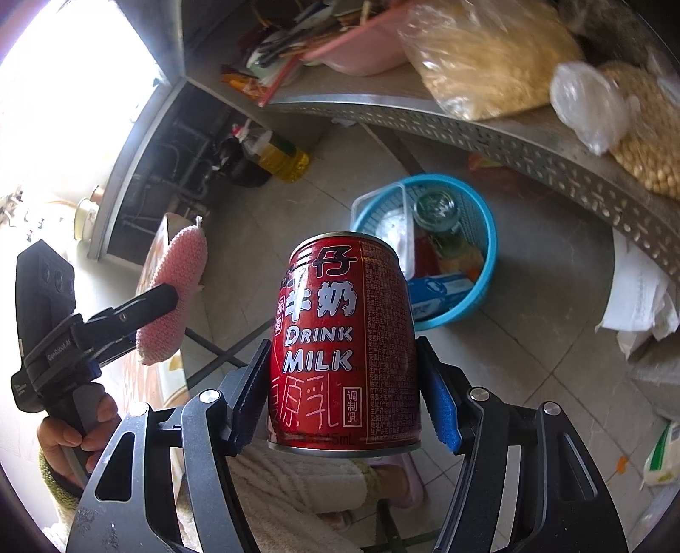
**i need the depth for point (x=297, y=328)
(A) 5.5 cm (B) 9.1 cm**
(B)

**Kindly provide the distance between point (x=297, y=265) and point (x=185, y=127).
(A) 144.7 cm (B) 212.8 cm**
(A)

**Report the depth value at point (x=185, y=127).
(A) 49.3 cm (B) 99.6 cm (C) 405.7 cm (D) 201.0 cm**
(B)

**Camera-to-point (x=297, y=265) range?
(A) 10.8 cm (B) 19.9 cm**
(A)

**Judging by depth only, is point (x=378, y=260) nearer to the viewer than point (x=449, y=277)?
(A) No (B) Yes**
(B)

